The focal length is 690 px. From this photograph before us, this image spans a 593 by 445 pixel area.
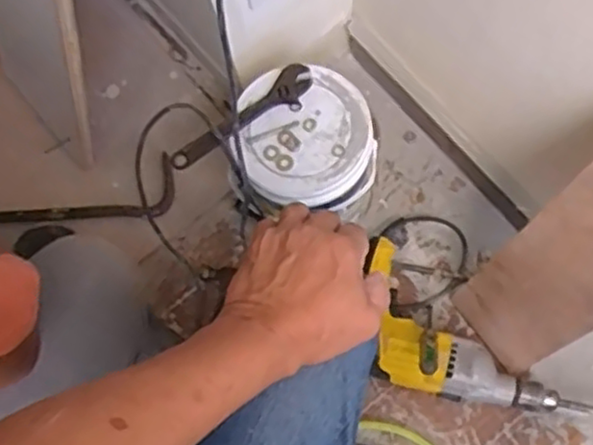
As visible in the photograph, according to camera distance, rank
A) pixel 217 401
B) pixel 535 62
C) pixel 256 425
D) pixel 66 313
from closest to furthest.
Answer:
pixel 217 401
pixel 256 425
pixel 66 313
pixel 535 62

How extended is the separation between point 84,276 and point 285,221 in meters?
0.247

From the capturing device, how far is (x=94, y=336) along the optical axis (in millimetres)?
695

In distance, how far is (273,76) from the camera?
863 mm

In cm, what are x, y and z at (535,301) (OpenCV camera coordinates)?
(28.5, 9.4, 80.0)

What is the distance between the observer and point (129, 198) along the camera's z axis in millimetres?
1105

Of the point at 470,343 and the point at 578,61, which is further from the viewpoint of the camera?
the point at 470,343

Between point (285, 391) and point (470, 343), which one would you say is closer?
point (285, 391)

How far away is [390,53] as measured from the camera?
1025 millimetres

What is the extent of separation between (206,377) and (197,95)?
2.414 feet

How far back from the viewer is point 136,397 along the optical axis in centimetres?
38.3

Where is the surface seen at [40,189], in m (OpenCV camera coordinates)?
(-0.362, -0.043, 1.036)

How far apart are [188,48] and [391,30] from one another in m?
0.319

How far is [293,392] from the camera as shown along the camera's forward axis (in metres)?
0.485

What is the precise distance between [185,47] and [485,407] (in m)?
0.703

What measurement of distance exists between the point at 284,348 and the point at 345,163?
16.48 inches

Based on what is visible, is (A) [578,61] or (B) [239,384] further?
(A) [578,61]

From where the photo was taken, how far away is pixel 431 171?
1.031 metres

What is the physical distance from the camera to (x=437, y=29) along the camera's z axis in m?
0.888

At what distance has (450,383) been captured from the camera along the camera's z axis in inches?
34.24

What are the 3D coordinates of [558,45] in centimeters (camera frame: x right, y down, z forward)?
(25.9, -17.2, 68.2)

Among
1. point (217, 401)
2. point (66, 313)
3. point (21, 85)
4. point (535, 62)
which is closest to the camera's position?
point (217, 401)

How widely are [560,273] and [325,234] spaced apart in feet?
1.238
